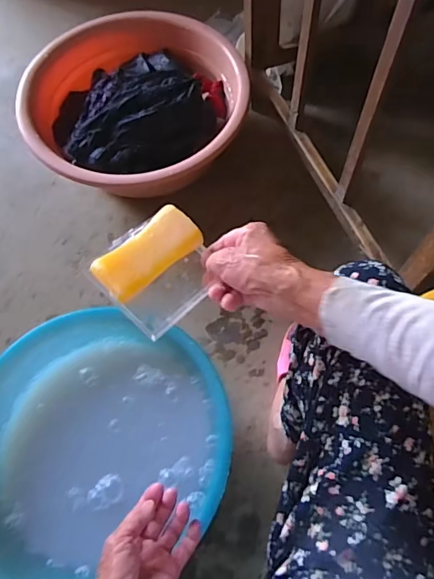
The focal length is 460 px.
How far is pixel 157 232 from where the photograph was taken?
458 mm

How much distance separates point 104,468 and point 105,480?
0.054 ft

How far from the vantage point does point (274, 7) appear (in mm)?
825

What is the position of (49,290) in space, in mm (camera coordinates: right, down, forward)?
(-324, -3, 936)

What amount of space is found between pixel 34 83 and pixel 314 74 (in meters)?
0.616

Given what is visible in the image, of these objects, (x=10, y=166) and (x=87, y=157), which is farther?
(x=10, y=166)

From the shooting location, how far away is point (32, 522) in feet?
2.400

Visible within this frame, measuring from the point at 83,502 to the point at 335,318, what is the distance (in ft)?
1.880

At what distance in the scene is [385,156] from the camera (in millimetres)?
949

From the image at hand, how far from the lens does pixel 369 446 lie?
1.378 ft

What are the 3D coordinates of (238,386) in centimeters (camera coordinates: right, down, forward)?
(4.2, 16.9, 84.8)

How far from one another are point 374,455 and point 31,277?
74.8 cm

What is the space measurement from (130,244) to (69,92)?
0.662 meters

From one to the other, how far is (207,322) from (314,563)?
1.608 ft

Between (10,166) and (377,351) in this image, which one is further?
(10,166)

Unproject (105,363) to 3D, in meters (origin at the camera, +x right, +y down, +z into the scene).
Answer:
(-0.183, 0.120, 0.810)

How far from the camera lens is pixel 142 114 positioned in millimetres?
860

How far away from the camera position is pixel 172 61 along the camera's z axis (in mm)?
981

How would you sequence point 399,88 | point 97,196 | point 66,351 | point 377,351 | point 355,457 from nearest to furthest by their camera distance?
point 377,351
point 355,457
point 66,351
point 399,88
point 97,196

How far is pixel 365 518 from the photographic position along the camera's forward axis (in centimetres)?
41.9

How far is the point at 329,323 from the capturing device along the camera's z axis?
13.54 inches

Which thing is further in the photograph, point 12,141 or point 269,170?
point 12,141

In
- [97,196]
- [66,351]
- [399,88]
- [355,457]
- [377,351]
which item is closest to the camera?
[377,351]
